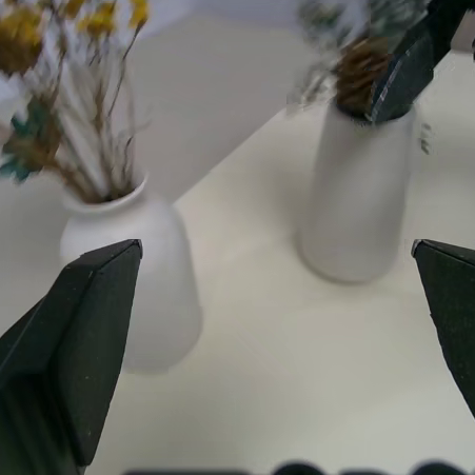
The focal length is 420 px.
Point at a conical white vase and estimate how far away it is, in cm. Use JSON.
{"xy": [352, 224], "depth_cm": 29.2}
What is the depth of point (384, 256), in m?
0.33
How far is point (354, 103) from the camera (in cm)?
24.5
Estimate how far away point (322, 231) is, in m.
0.30
